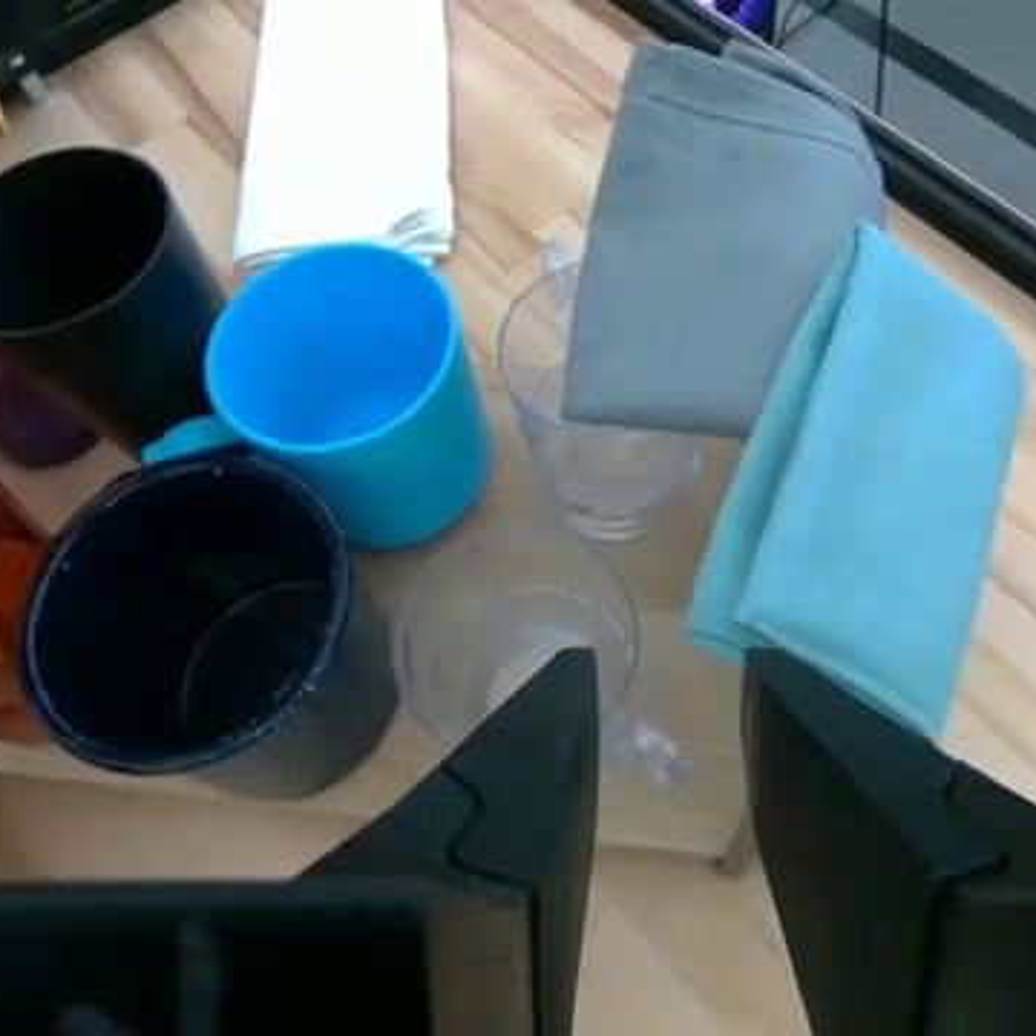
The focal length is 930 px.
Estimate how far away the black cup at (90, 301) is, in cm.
31.1
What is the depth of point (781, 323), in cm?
25.2
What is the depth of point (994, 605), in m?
0.407
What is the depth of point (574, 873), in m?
0.078
